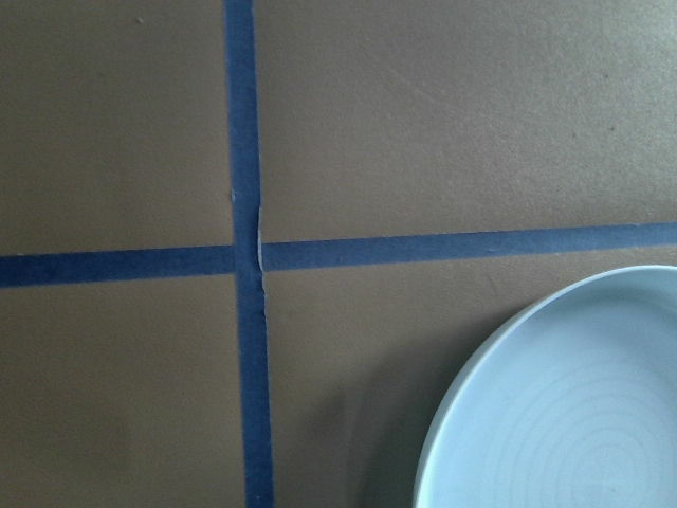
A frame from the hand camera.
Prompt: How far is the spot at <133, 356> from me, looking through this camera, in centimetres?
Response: 17.6 cm

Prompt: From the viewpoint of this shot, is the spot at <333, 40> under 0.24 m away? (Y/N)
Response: Y

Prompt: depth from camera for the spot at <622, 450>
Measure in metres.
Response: 0.222 m

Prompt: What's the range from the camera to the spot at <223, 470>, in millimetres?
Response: 186 mm

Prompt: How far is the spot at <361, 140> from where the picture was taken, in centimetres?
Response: 19.2 cm

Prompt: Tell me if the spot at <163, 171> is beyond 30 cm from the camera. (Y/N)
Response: N

